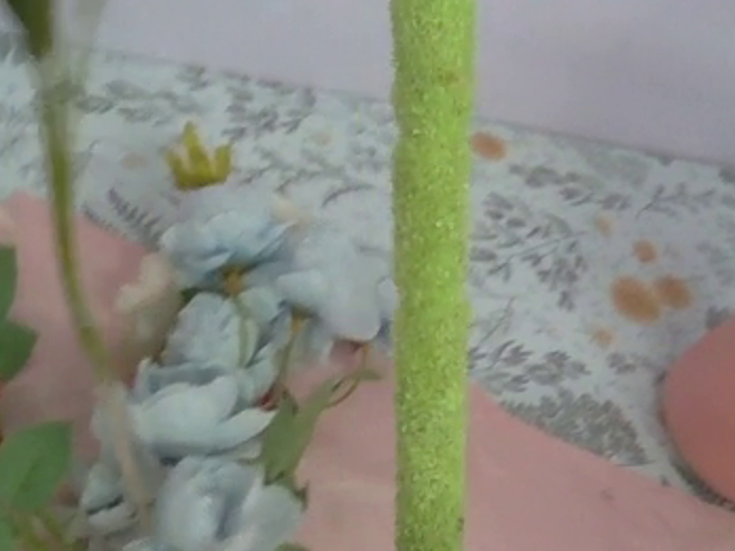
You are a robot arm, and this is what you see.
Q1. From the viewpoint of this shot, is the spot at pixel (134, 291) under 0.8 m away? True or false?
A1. True

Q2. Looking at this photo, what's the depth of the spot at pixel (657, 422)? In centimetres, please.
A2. Roughly 58.5 cm

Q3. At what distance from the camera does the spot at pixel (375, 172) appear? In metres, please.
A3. Roughly 0.634 m

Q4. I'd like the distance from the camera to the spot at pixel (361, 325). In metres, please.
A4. Roughly 0.453 m

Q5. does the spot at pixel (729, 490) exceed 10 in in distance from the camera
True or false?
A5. True

